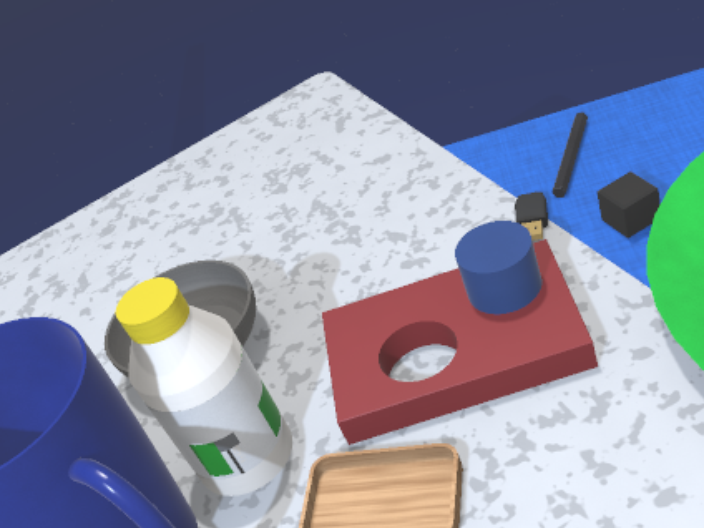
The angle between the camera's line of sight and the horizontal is 37°.
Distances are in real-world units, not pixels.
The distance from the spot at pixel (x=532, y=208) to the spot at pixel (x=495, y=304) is 9.9 cm.
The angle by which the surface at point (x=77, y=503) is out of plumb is 3°.
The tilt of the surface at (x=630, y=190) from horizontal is 1°.
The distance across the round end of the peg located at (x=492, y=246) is 4.0 cm.
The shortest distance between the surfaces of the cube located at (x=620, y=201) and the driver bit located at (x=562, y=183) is 3.4 cm.
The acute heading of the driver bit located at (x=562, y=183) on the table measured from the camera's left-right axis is 70°.
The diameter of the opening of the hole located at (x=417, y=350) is 4.3 cm.
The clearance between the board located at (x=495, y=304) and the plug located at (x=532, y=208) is 2.0 cm.
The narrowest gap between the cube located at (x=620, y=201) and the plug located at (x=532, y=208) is 3.1 cm.
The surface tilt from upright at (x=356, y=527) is 90°.
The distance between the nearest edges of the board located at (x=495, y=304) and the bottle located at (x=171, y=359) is 2.9 cm.
